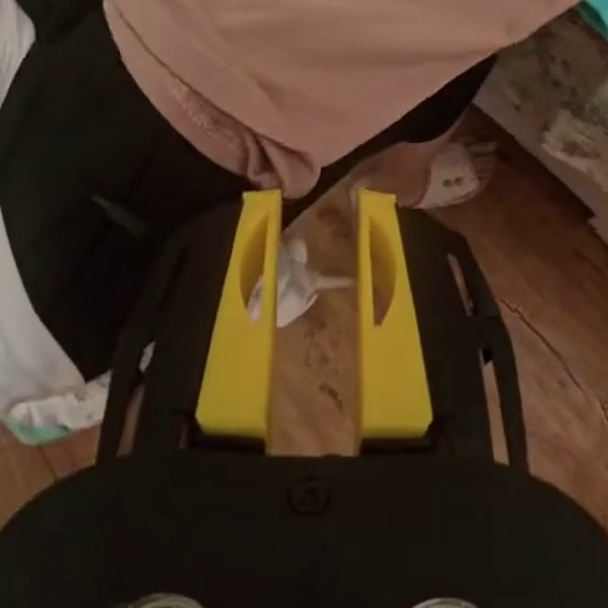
Query: Say which is nearer to the lens: point (2, 376) or point (193, 205).
Result: Point (193, 205).
Query: i need the depth for point (210, 128)
No need to be exact.
Result: 163 millimetres.
Query: Estimate the distance that separates point (504, 291) and point (2, 376). No need to be exact.
Result: 769 millimetres.
Query: Say which is more distant from the camera: point (243, 390) or point (53, 53).
Result: Point (53, 53).
